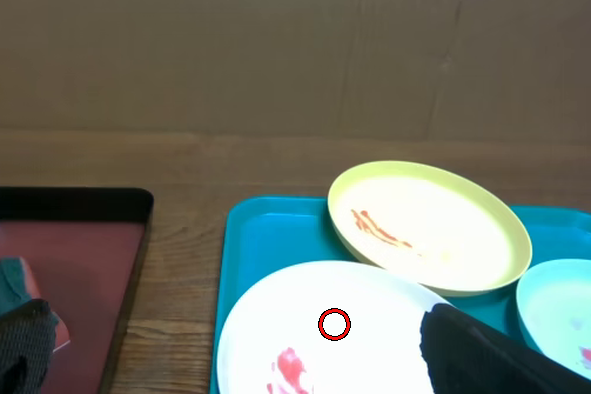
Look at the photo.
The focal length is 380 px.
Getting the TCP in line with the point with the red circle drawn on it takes 71 mm to the right and 150 mm down.
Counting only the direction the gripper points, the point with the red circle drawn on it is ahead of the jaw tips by 143 mm.
